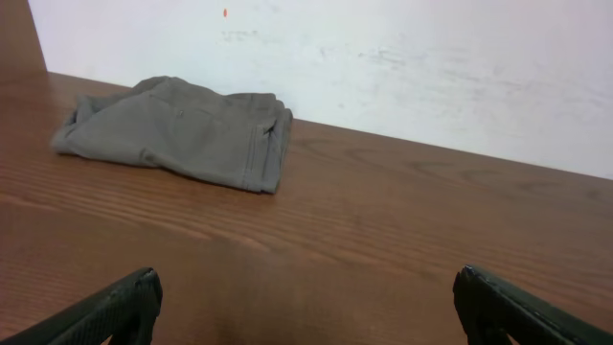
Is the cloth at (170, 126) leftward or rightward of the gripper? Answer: Confirmed: left.
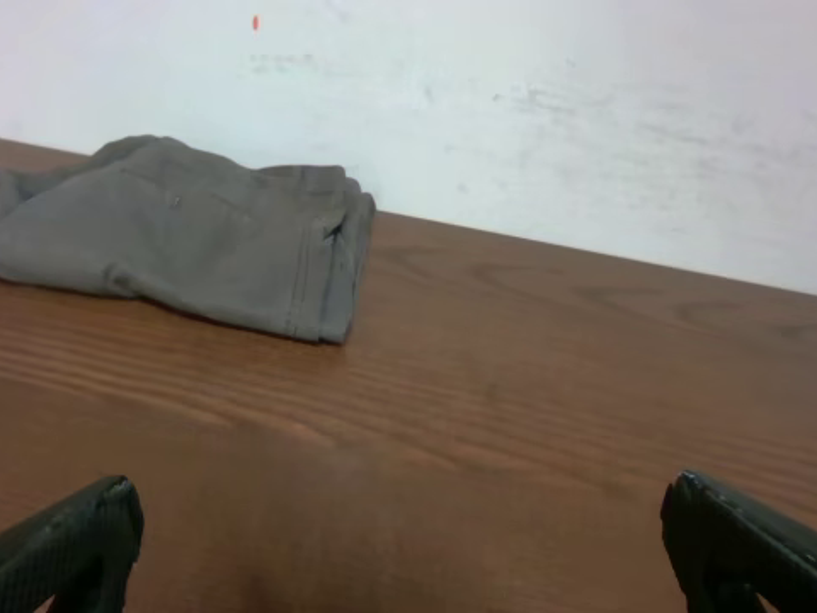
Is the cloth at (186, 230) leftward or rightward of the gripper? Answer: Confirmed: left.
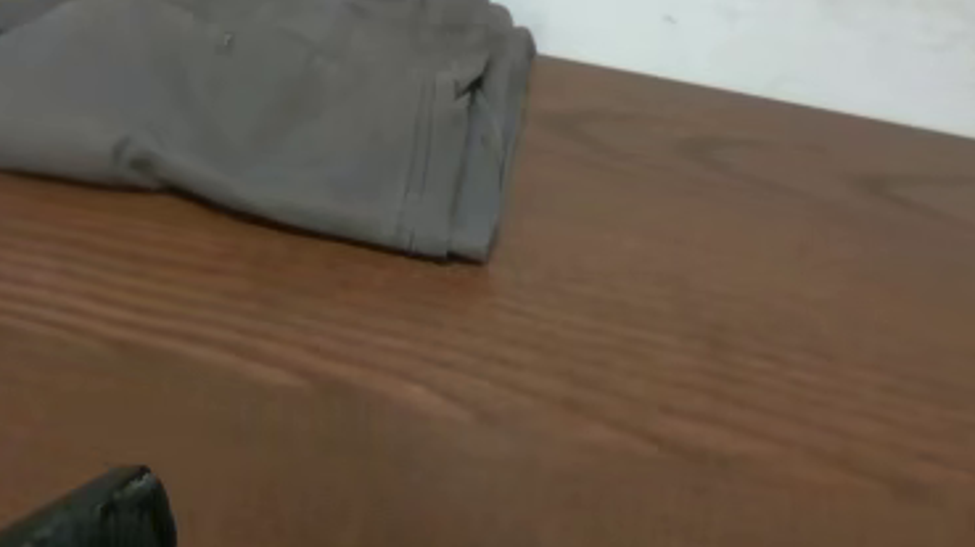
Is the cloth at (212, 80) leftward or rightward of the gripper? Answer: Confirmed: left.
